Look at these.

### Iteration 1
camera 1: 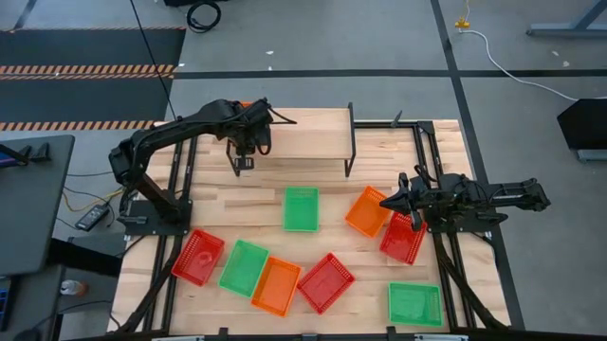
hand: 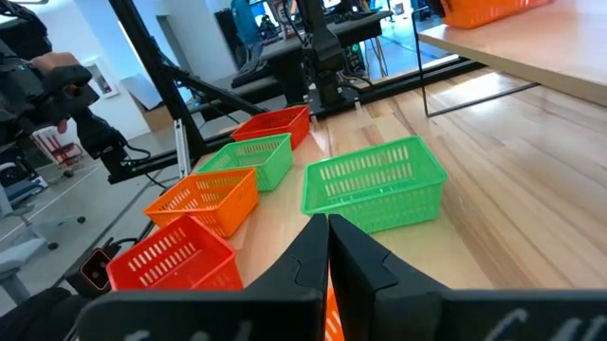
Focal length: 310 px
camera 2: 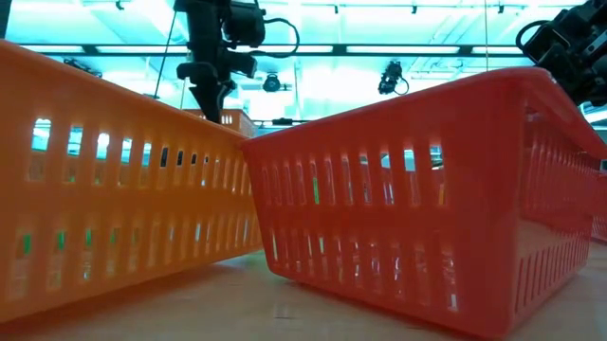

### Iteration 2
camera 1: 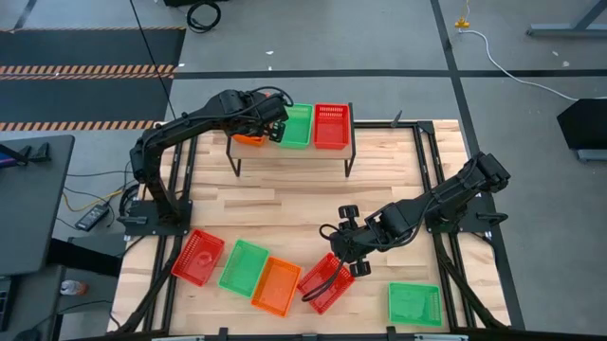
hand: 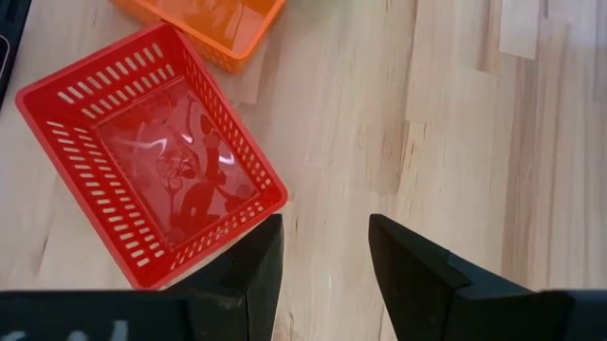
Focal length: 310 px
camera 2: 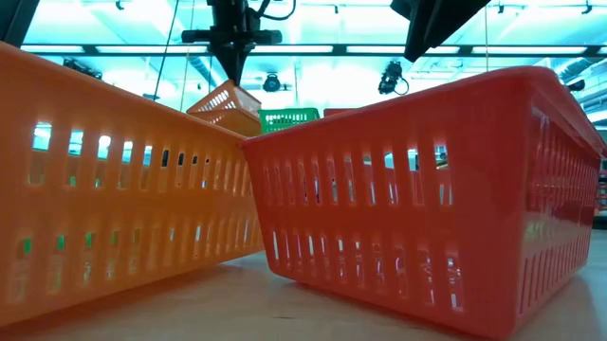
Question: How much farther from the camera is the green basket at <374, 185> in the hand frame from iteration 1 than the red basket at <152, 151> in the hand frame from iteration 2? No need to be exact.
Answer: 16 cm

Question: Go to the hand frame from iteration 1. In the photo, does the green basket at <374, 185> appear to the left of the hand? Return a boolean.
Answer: false

